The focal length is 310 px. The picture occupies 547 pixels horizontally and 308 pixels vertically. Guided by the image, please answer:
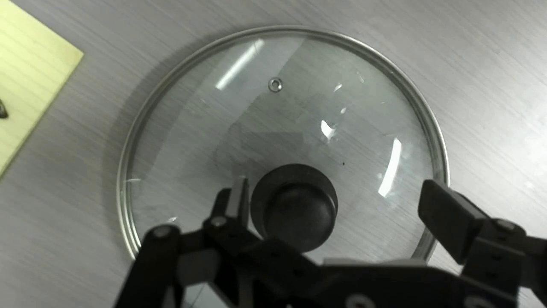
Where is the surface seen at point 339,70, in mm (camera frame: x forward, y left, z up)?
(234, -48, 63)

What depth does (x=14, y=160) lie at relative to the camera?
0.229 metres

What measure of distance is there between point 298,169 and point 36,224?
0.202 meters

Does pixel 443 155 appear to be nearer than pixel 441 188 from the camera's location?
No

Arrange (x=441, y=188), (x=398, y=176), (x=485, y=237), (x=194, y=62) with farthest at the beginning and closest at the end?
(x=398, y=176)
(x=194, y=62)
(x=441, y=188)
(x=485, y=237)

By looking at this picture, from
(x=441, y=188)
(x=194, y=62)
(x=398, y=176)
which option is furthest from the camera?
(x=398, y=176)

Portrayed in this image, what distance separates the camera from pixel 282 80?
0.233 m

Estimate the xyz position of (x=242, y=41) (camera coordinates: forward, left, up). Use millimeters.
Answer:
(228, 24, 82)

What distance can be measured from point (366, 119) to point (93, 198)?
0.216 metres

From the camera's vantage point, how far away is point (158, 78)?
0.228 m

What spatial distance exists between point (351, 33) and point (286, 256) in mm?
193

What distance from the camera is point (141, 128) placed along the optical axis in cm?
23.2

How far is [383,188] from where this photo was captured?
250mm

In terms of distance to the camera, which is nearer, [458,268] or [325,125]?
[325,125]

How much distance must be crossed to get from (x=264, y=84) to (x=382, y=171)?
114 mm

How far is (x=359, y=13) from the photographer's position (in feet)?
0.757

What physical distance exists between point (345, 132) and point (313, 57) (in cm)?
6.1

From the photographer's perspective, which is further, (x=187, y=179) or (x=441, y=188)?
(x=187, y=179)

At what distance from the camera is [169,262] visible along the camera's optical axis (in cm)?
9.4

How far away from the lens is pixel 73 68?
0.221 metres

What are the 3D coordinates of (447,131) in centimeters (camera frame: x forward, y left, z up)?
(24.7, -13.6, 1.8)

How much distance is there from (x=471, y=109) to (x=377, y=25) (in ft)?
0.325

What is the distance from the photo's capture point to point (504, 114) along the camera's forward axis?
248mm
